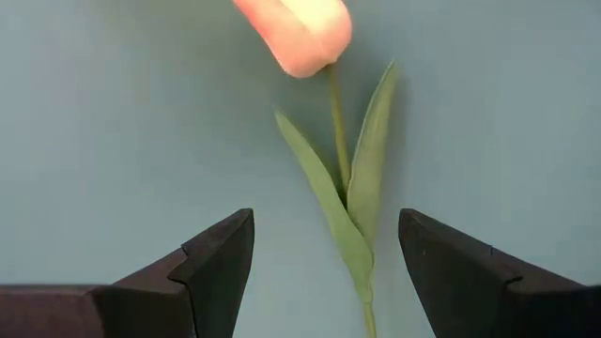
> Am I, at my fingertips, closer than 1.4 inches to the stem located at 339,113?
no
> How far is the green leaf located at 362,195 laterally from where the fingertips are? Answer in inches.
0.8 inches to the right to line up with the green leaf located at 362,195.
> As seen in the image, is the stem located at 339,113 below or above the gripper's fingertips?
The stem located at 339,113 appears above the gripper's fingertips in the image.
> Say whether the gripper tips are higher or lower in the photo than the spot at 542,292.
In the photo, the gripper tips appear higher than the spot at 542,292.
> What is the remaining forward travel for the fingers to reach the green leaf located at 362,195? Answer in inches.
1.8 inches from the fingertips.
